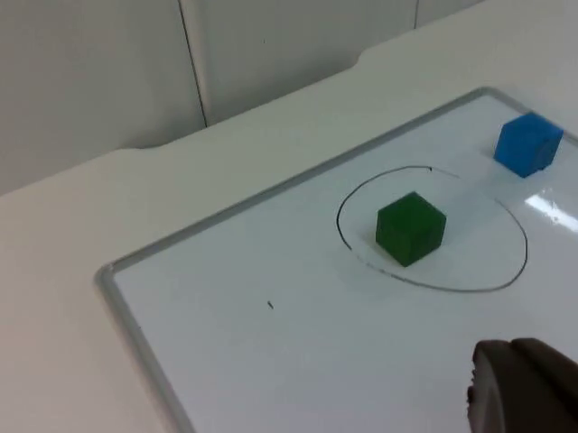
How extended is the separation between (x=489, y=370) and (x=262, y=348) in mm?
427

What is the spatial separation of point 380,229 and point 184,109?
0.370m

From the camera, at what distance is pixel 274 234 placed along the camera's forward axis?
0.625 meters

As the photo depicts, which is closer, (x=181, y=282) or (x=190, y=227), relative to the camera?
(x=181, y=282)

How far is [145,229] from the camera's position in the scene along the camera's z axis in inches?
25.48

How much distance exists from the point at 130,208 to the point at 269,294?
0.225 meters

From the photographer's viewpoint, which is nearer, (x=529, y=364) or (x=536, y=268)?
(x=529, y=364)

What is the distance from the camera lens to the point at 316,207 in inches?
25.63

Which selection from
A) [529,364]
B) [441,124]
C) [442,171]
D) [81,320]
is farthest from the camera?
[441,124]

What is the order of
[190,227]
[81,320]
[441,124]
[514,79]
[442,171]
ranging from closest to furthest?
[81,320], [190,227], [442,171], [441,124], [514,79]

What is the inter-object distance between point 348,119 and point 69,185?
0.383 meters

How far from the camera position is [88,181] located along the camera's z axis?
2.353 feet

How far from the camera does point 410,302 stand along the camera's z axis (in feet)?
1.793

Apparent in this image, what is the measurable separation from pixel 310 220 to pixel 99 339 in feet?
0.840

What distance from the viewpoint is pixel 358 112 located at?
79.1 cm

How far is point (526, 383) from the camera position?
0.316 feet

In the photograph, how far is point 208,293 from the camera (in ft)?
1.872

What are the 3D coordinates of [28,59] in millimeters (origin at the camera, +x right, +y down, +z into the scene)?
(-298, -189, 631)

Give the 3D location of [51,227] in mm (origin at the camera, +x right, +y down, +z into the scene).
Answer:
(-285, 2, 659)

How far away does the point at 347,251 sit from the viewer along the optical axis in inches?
23.58

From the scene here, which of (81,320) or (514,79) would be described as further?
(514,79)

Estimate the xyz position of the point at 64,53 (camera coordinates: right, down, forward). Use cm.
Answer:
(-26.5, -20.1, 65.1)

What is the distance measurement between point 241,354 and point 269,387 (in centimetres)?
4.4
